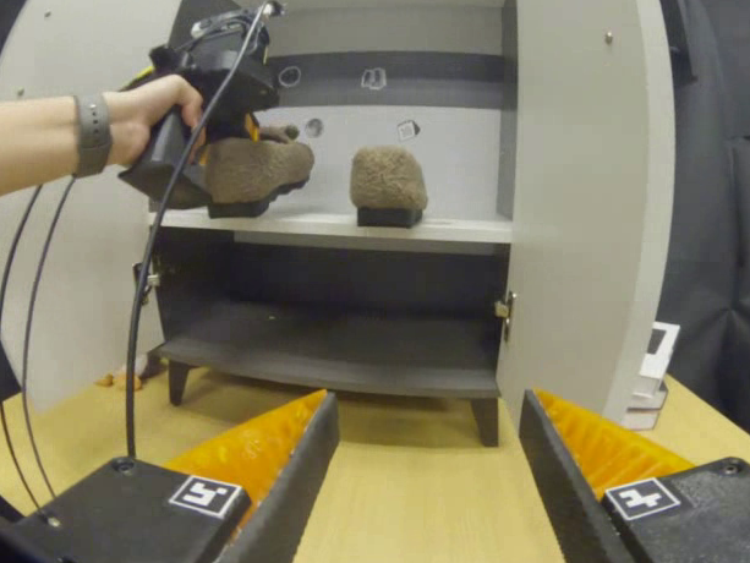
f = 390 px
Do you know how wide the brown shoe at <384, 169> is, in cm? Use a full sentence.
The true width of the brown shoe at <384, 169> is 7.2 centimeters.
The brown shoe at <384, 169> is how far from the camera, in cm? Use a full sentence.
The distance between the camera and the brown shoe at <384, 169> comes out to 35.8 centimeters.
